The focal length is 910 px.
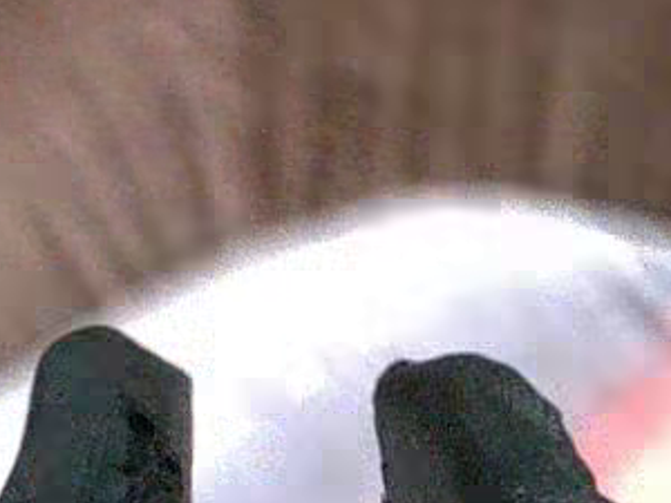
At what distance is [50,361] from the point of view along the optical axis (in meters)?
0.09

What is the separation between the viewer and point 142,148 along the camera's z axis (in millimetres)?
498

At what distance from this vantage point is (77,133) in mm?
477

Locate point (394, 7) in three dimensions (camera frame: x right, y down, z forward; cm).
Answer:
(3.2, -13.4, 51.8)

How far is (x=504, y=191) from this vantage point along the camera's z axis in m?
0.53

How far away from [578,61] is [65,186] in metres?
0.28

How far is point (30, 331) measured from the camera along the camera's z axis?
471 millimetres

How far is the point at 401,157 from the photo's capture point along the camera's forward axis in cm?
53.0

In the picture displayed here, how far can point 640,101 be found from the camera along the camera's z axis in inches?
20.46

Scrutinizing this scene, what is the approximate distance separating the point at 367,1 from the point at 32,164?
0.672 feet

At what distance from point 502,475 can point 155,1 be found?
46.3cm

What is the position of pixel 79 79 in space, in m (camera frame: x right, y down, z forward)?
(-0.136, -0.092, 0.476)

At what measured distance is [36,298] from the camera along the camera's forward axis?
1.549ft

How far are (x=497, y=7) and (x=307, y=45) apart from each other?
105 mm

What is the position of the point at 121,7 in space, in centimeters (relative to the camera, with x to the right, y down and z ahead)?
(-11.5, -13.2, 48.9)

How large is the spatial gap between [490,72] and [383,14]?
0.07 m

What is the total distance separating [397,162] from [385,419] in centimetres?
43.8

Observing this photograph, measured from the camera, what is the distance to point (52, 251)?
0.47 meters
